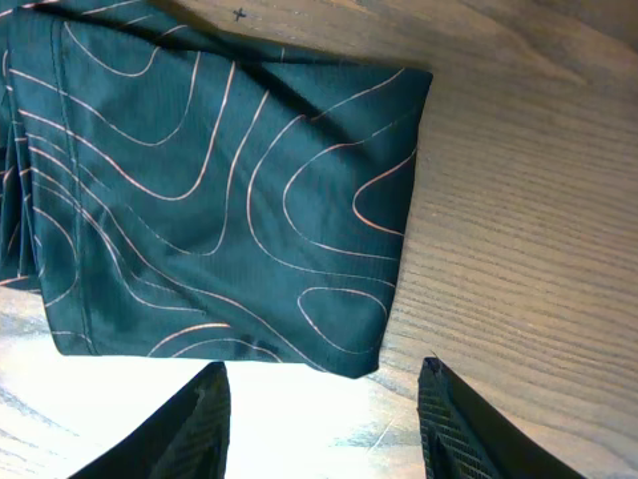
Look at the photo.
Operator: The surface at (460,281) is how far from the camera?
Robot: 216 mm.
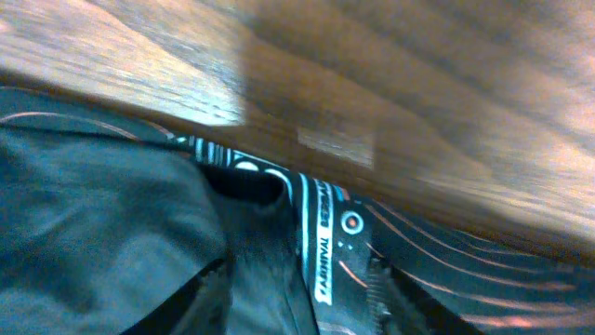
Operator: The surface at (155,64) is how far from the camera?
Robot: 94 mm.
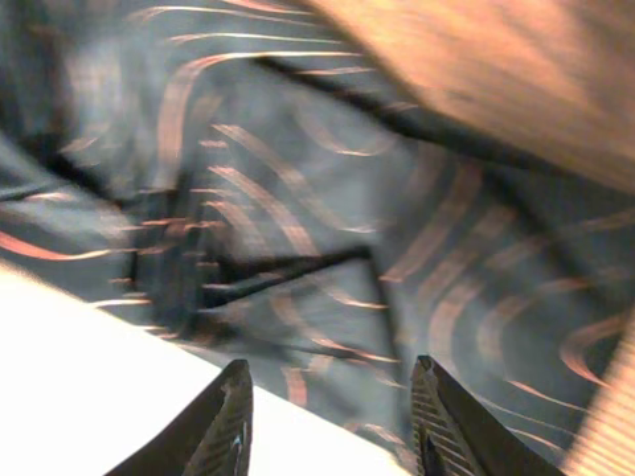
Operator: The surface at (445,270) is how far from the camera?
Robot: 160 mm.
